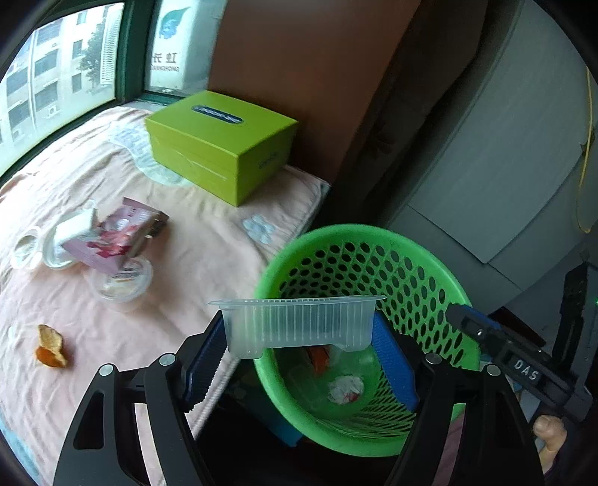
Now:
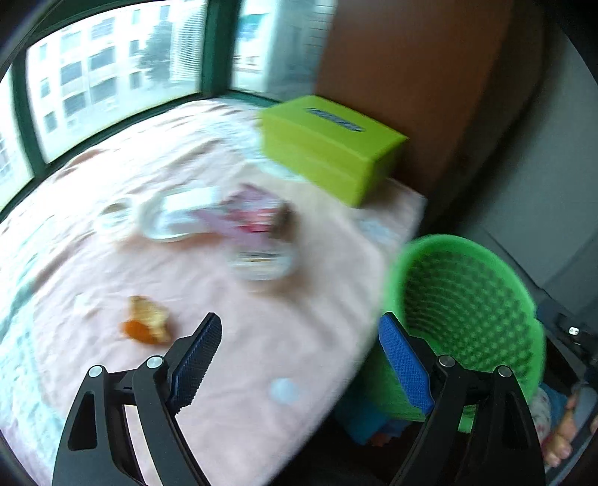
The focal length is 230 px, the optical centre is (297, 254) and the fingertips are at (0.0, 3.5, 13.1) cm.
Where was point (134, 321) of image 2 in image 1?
[42, 348]
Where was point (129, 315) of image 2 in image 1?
[39, 342]
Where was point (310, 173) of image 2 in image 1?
[194, 175]
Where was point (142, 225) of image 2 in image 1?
[45, 254]
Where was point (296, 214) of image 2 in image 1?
[173, 223]
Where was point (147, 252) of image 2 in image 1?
[51, 279]
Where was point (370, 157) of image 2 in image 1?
[238, 154]
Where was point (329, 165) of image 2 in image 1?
[205, 165]
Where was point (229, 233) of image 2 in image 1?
[90, 260]
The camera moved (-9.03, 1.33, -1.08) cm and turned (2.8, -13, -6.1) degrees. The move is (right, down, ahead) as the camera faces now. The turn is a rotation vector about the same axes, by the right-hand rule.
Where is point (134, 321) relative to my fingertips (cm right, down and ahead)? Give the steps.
Same point in image 1: (42, 348)
Lens distortion: too large to triangulate
Depth: about 16.1 cm
Right of the camera: about -14.6 cm
Down from the camera: about 6.0 cm
From the fingertips = (right, down, depth) - fingertips = (-14.6, 6.0, 16.1) - (0.0, 3.5, 13.1) = (-14.6, 2.5, 3.0) cm
Between the fingers? no
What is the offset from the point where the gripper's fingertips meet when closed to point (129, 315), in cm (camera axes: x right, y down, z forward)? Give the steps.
Same point in image 1: (39, 342)
Lens distortion: too large to triangulate
Depth: about 16.2 cm
Right of the camera: about -15.2 cm
Down from the camera: about 5.5 cm
From the fingertips = (right, down, depth) - fingertips = (-15.2, 5.5, 16.2) - (0.0, 3.5, 13.1) = (-15.2, 2.0, 3.1) cm
Between the fingers? no
